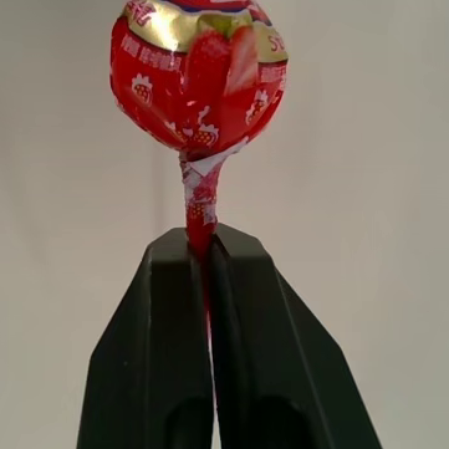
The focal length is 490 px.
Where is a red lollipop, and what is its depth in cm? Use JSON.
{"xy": [198, 59], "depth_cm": 7.4}
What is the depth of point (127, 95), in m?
0.082
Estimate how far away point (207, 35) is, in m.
0.074
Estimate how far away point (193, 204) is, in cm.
8.7
